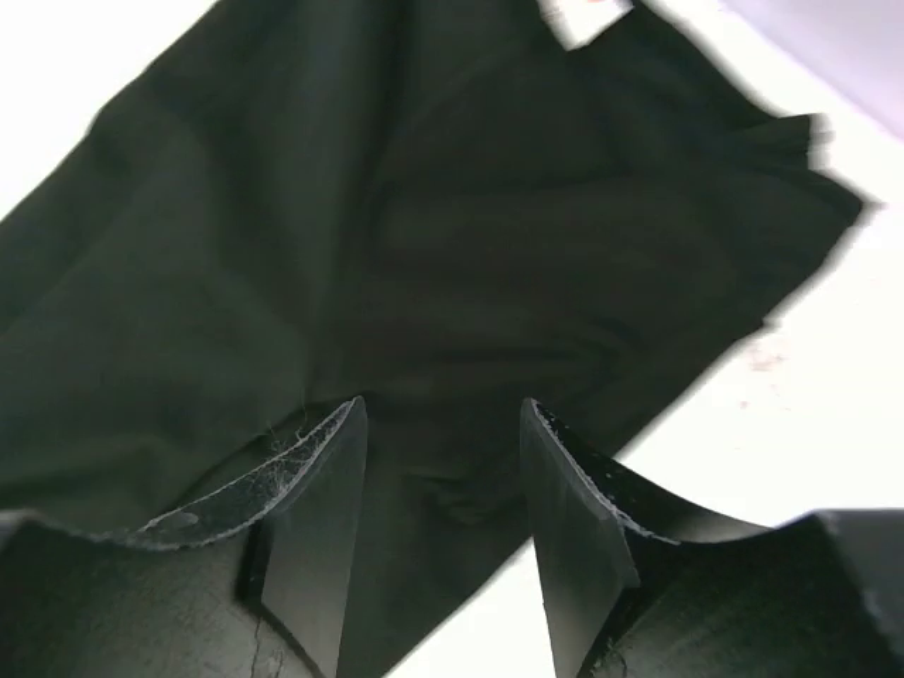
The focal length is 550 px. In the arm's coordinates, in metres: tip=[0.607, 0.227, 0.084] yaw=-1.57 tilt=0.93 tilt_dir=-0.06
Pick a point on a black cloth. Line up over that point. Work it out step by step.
Black cloth: pixel (428, 211)
Spot straight below the gripper: (431, 405)
Error right in the picture ≈ -0.001 m
Error up in the picture ≈ 0.073 m
Picture right, in the arm's axes = (cos(yaw), sin(yaw)) = (cos(-1.57), sin(-1.57)) = (0.001, -1.000)
Picture up, in the arm's axes = (-sin(yaw), cos(yaw)) = (1.000, 0.001)
Move = error right × picture right + error up × picture up = -0.001 × (0.001, -1.000) + 0.073 × (1.000, 0.001) = (0.073, 0.001) m
Goal = tip + move = (0.607, 0.227) + (0.073, 0.001) = (0.680, 0.228) m
Length of the move = √(0.073² + 0.001²) = 0.073 m
Lined up before moving (within 0.02 m)? 0.073 ≥ 0.02, so no
